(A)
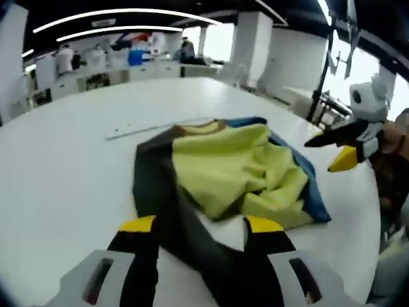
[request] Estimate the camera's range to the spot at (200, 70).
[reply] 266.9 cm
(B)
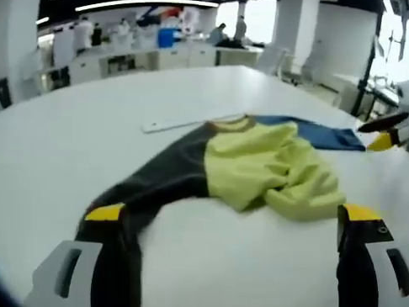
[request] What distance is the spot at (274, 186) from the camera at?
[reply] 24.2 cm
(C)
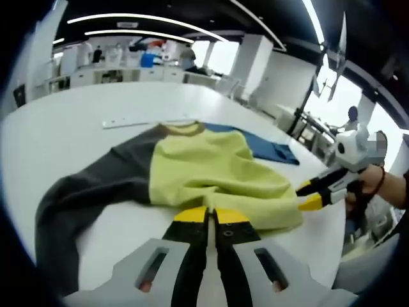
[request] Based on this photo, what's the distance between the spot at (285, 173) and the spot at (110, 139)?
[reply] 43.4 cm
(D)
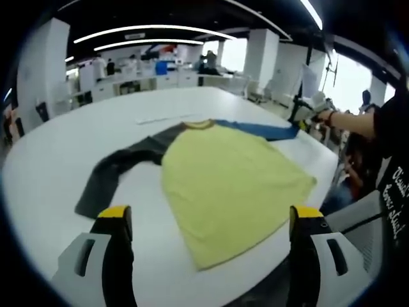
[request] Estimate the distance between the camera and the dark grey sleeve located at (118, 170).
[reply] 27.0 cm
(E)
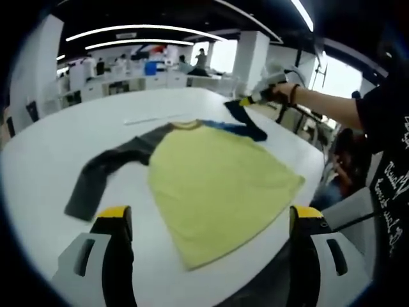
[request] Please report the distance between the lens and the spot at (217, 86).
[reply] 248.6 cm
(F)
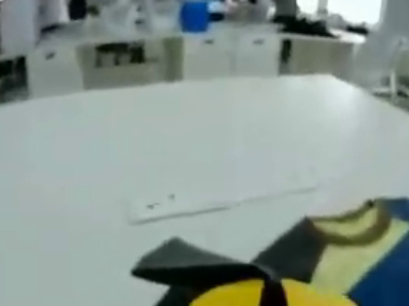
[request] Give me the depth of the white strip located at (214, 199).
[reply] 41.6 cm
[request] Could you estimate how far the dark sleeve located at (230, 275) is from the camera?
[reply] 12.4 cm
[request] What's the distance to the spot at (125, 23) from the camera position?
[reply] 200.7 cm
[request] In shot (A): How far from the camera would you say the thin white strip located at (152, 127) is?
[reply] 33.3 cm
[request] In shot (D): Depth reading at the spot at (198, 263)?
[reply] 15.0 cm
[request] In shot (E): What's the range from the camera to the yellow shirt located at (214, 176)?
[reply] 30.8 cm
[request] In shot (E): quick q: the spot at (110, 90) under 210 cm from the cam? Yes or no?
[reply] no
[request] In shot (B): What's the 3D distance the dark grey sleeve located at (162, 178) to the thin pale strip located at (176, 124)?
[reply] 17.5 cm
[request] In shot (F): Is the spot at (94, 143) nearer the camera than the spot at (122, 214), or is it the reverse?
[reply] the spot at (122, 214)
